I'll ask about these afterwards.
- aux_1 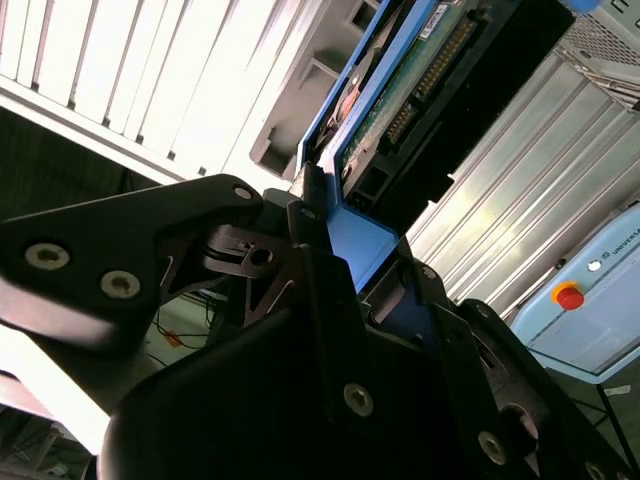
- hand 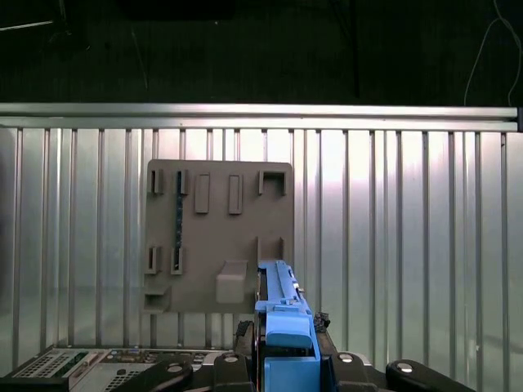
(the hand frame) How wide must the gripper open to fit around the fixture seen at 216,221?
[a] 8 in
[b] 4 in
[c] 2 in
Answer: a
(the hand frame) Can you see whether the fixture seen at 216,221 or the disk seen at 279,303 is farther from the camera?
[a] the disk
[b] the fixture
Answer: b
